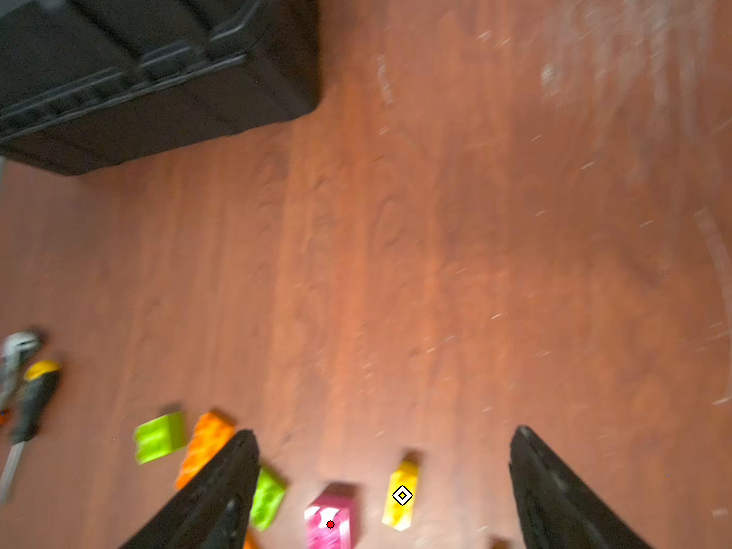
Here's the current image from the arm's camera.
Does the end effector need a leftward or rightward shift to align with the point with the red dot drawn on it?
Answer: From what I can see, left.
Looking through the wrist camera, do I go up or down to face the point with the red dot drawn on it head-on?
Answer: Go down.
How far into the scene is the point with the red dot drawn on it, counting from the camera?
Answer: The camera is 23.4 centimetres from the point with the red dot drawn on it.
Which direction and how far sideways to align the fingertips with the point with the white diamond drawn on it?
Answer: Roughly 1.0 centimetres to the right.
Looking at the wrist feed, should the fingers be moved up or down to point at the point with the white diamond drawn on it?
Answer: Shift down.
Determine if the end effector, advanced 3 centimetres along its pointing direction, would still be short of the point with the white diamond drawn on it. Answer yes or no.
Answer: Yes.
